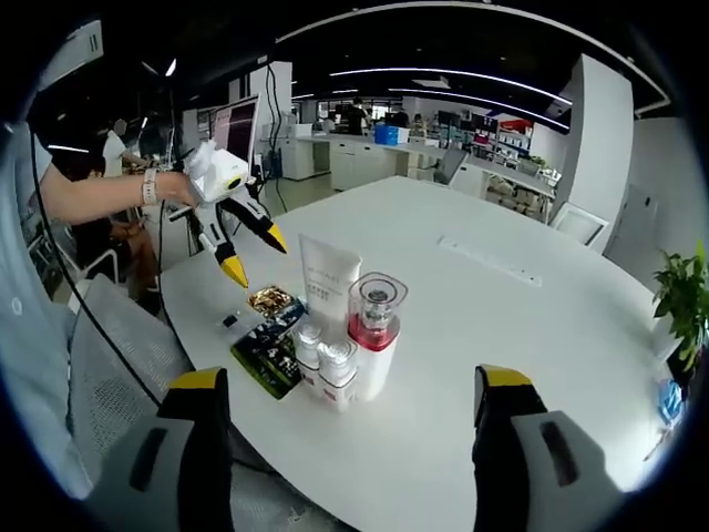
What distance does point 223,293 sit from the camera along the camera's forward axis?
1.273ft

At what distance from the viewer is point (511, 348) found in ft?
0.968

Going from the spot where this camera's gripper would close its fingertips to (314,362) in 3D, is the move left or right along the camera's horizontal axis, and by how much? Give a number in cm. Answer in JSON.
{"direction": "left", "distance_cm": 4.5}

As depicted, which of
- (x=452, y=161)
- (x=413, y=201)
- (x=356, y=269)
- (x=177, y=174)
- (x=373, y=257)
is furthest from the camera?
(x=452, y=161)

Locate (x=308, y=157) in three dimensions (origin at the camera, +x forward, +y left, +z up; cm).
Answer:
(340.2, 69.8, 172.1)

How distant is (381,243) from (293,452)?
463 mm

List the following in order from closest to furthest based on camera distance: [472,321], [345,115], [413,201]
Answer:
1. [472,321]
2. [413,201]
3. [345,115]

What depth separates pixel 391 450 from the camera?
7.51 inches

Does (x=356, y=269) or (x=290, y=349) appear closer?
(x=356, y=269)

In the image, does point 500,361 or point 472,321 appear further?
point 472,321

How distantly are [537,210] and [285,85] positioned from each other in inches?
192.31

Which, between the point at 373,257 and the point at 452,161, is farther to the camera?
the point at 452,161

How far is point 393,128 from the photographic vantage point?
2.431 m

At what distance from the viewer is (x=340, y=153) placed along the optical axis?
9.156 ft

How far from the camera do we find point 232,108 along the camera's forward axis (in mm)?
526

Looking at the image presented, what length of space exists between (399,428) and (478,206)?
88.8 cm

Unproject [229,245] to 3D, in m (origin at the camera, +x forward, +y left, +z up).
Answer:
(0.280, 0.163, 0.027)

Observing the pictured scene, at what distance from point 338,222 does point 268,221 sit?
1.051ft

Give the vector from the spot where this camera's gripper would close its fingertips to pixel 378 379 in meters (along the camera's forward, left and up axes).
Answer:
(0.087, -0.015, -0.059)

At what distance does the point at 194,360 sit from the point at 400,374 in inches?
11.56

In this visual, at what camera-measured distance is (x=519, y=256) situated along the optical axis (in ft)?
1.732

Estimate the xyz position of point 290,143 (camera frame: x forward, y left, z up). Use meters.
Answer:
(3.183, 0.954, 1.897)

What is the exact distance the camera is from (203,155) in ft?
0.702

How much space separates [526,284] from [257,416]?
571mm

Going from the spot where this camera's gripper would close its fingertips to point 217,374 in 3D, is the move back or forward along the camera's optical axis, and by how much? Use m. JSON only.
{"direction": "back", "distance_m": 0.039}

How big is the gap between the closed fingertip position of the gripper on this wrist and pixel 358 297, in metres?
0.051

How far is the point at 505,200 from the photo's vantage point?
3239 mm
